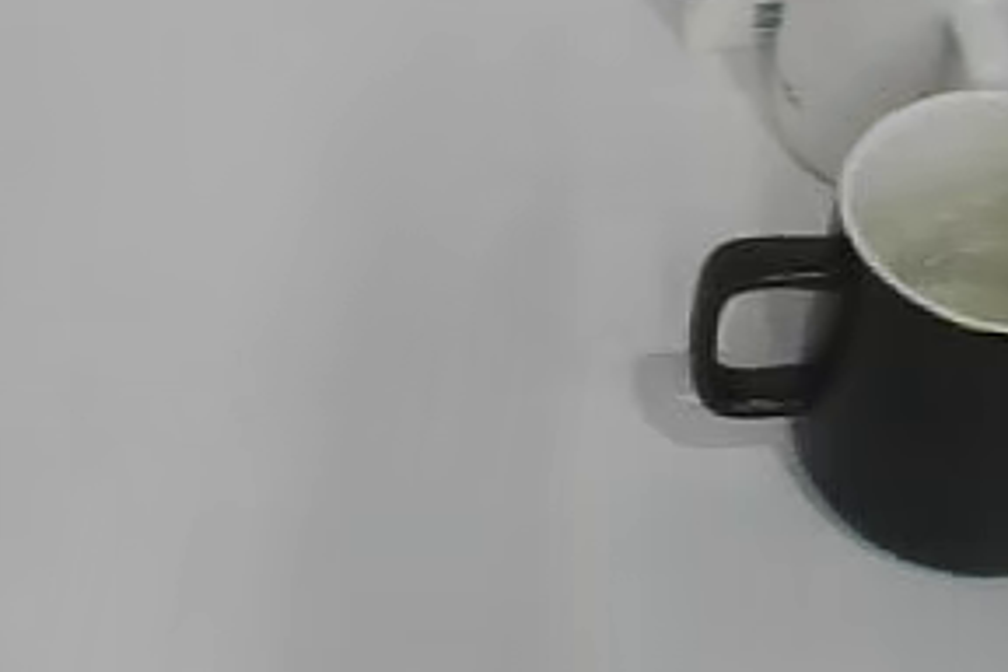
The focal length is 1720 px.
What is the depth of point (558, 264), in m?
0.489
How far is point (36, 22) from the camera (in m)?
0.557
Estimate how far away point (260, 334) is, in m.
0.467
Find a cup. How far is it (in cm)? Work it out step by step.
Location: (1002, 264)
Edge pixels: (882, 545), (986, 95)
Span in the image = sqrt((986 - 882)**2 + (545 - 95)**2) = 462 px
Real span ~ 11.1 cm
Depth = focal length * real span / span in the image = 1720 * 11.1 / 462 = 41.3 cm
